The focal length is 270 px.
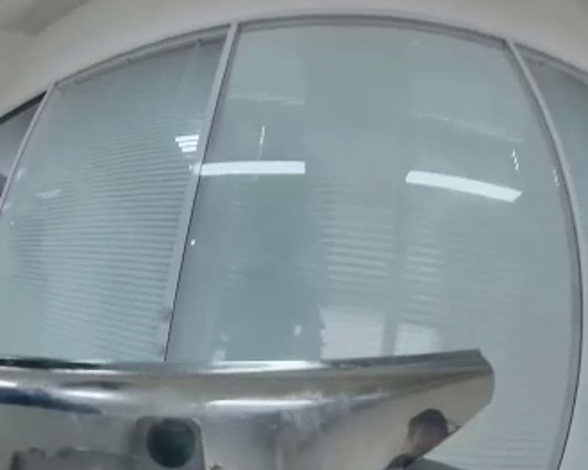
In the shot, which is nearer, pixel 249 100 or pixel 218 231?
pixel 218 231

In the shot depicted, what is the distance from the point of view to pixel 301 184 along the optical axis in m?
0.74

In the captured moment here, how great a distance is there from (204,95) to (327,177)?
21.88 inches

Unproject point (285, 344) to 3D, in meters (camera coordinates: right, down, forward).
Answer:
(-0.013, 0.245, 0.584)

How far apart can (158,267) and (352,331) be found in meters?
0.53

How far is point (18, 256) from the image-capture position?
2.482ft

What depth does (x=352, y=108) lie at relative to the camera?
2.761 ft

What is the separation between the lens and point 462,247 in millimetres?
652

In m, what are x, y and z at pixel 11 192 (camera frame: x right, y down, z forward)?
(-1.340, -0.325, 0.916)

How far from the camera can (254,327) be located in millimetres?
601

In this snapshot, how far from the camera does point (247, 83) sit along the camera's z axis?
93.2 centimetres

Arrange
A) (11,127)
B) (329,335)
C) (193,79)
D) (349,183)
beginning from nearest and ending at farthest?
(329,335), (349,183), (193,79), (11,127)

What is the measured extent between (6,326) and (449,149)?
165.4cm

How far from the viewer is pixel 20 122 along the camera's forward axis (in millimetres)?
1319

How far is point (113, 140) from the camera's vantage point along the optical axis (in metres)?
0.91

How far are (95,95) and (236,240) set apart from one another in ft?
3.64

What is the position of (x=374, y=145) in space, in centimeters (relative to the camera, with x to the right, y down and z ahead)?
(22.3, -24.8, 78.0)

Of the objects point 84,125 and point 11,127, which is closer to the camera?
point 84,125

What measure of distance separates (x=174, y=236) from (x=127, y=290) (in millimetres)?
208

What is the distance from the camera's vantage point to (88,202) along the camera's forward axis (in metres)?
0.80

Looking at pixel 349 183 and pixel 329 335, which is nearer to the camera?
pixel 329 335

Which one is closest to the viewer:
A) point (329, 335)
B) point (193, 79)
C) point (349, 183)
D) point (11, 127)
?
point (329, 335)

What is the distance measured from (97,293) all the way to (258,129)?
703mm
